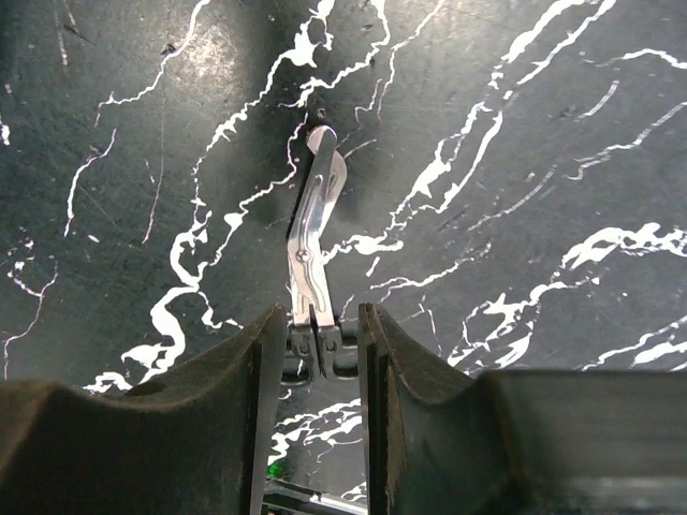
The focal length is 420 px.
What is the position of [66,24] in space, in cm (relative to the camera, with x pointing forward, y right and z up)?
(12.4, -8.2, 7.0)

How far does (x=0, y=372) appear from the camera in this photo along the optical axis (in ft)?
0.705

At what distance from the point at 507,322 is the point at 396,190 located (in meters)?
0.104

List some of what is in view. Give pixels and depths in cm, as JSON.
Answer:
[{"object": "steel blades", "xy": [312, 240], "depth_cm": 17.4}]

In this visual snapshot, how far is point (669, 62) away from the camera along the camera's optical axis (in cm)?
14.4

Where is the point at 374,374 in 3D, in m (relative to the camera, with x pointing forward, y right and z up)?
(0.099, 0.007, -0.027)

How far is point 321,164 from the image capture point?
0.155 meters

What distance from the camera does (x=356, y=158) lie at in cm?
15.7

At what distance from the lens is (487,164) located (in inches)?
6.42

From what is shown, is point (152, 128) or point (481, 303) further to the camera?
point (481, 303)

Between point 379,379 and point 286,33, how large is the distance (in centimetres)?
10.7

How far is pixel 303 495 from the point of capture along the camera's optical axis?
33.0 centimetres

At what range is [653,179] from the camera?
17.3cm

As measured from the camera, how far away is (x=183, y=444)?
5.2cm

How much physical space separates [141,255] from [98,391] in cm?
10.4

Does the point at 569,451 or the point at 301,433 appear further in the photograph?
the point at 301,433

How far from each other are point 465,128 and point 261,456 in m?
0.126

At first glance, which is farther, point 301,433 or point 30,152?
point 301,433
